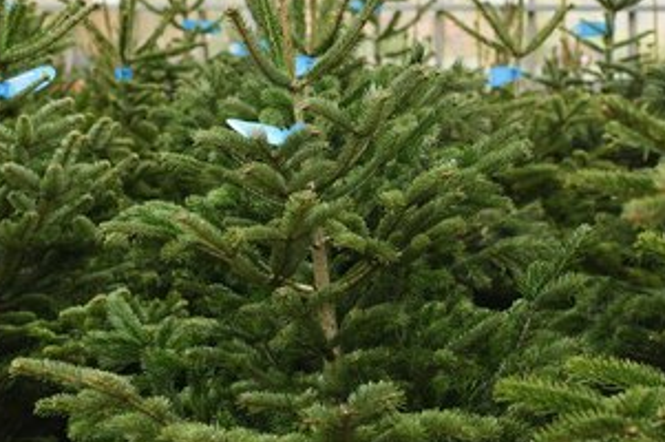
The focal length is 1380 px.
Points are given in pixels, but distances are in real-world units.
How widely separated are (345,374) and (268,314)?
301 mm

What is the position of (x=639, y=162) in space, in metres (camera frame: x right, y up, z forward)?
(1.47, 0.28, 6.54)

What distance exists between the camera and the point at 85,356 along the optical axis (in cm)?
433

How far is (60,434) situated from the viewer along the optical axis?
5195 mm

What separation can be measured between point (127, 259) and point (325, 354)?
1.37 metres

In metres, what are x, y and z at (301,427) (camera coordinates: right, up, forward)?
(-0.07, -0.51, 3.45)

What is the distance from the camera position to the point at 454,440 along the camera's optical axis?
141 inches

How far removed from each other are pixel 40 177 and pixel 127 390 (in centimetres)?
150

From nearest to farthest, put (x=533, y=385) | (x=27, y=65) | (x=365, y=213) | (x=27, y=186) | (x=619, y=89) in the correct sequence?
(x=533, y=385), (x=365, y=213), (x=27, y=186), (x=27, y=65), (x=619, y=89)

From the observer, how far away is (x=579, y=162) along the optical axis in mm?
6335

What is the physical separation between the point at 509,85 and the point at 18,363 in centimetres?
454

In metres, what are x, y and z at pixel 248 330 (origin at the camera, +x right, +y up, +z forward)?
(-0.23, -0.30, 3.84)

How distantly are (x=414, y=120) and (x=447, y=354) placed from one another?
2.37 ft

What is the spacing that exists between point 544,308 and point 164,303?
1.13 metres

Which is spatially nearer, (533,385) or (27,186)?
(533,385)

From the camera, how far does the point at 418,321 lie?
377cm

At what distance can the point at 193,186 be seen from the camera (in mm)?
5624

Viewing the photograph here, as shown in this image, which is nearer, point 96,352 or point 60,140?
point 96,352

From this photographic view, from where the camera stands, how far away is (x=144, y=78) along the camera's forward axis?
8.23m

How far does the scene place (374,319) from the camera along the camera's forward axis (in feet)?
12.0

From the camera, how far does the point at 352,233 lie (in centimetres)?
357

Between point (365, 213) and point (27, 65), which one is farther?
point (27, 65)

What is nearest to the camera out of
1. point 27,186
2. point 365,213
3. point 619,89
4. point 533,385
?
point 533,385
